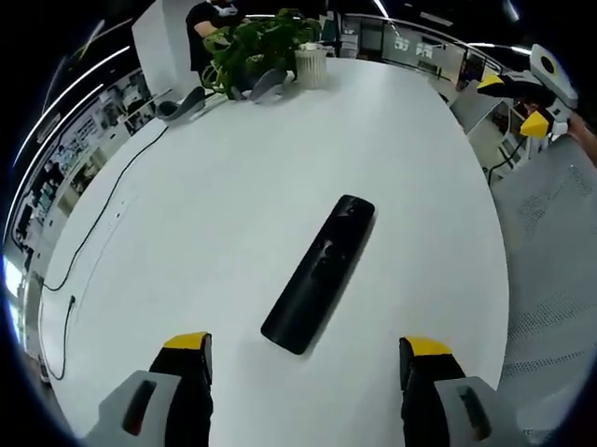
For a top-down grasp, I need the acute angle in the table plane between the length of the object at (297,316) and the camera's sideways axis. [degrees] 59
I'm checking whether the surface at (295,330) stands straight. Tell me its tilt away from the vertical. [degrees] 80
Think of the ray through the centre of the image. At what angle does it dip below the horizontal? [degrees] 54
